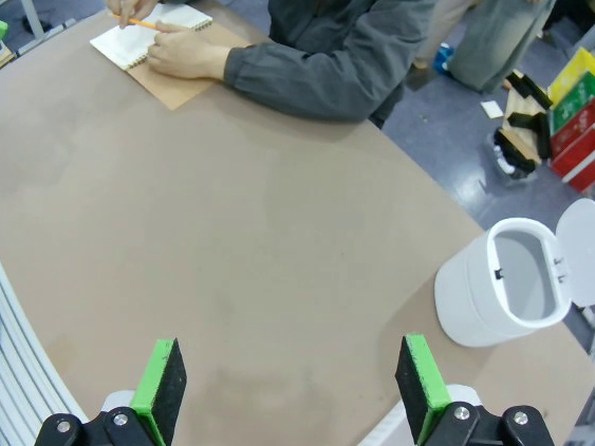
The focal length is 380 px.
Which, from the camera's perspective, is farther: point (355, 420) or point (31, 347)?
point (31, 347)

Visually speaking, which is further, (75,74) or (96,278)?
(75,74)

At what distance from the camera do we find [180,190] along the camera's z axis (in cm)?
51.4

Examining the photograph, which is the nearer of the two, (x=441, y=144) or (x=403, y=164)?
(x=403, y=164)

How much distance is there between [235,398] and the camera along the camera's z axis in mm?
410

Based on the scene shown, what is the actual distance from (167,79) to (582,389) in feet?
2.843

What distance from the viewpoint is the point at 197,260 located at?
0.476 m

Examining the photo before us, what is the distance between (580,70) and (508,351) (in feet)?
8.198

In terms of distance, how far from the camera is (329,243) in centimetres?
51.0

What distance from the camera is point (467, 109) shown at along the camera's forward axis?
76.49 inches

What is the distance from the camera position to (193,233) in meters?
0.491

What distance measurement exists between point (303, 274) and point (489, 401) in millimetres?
315

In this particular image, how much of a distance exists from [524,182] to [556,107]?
768mm

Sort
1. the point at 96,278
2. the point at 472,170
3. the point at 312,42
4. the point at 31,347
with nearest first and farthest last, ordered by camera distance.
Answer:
the point at 96,278, the point at 31,347, the point at 312,42, the point at 472,170

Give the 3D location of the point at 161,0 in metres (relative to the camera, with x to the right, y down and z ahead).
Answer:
(-0.272, -0.449, 0.647)

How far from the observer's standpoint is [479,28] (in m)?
1.623

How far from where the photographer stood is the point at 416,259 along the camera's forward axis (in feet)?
1.694

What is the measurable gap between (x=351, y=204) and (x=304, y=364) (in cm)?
23.0

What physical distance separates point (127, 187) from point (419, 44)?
1.598 ft

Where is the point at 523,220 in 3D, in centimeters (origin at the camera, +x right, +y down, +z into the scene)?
(27.2, -0.6, 40.7)

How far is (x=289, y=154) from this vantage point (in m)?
0.562

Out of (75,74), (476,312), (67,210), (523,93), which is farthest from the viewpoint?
(523,93)

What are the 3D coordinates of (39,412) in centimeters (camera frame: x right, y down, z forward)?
(-41.9, 30.2, 46.5)
